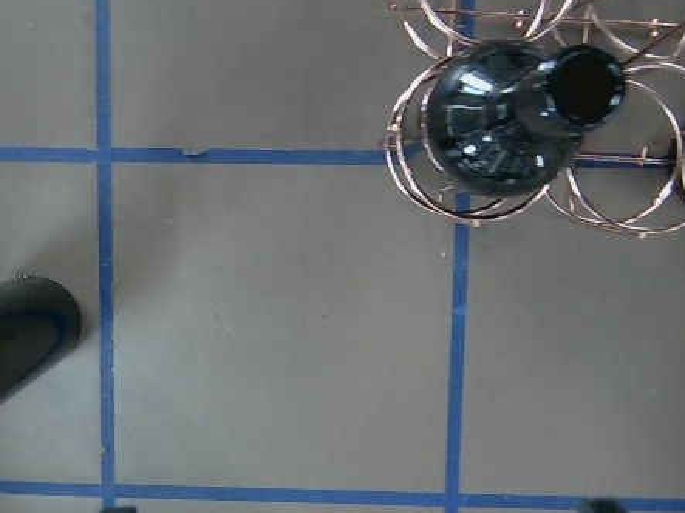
the spot at 472,400 distance from viewpoint (m) = 0.50
depth at the spot at 331,489 (m) = 0.51
spatial distance the spot at 472,400 to the spot at 296,501 (m) = 0.14
